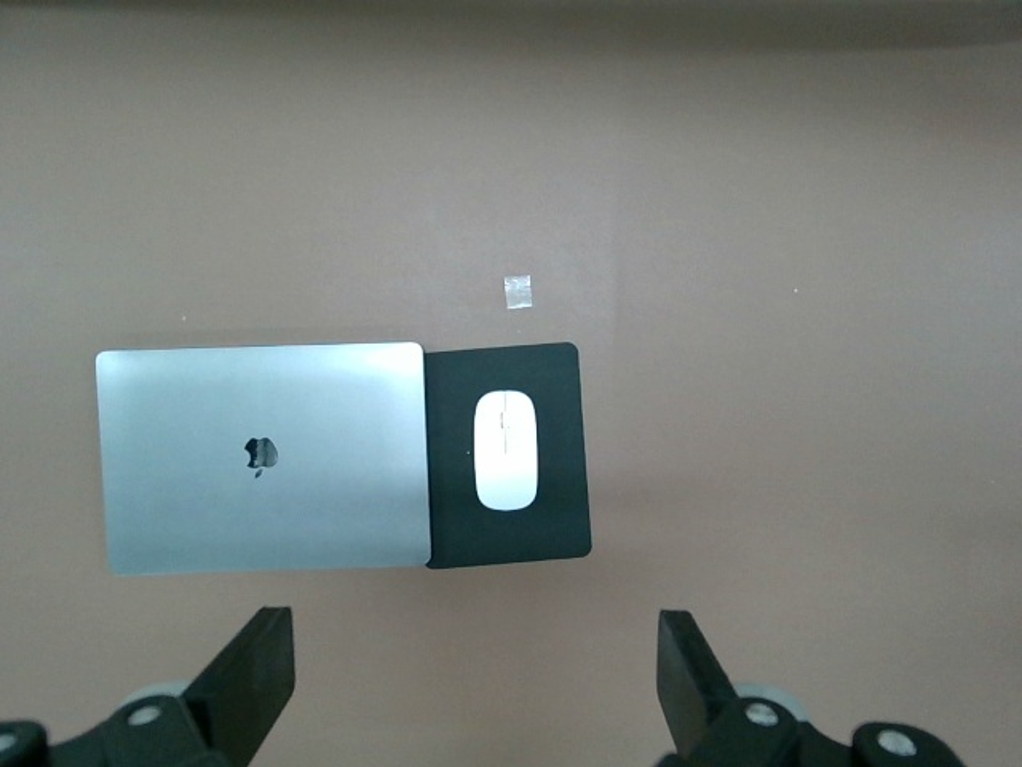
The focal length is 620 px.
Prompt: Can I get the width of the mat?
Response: Roughly 14.8 centimetres.

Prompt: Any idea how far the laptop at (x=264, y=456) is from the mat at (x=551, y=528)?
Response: About 27.7 centimetres.

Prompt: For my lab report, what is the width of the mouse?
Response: My estimate is 5.9 centimetres.

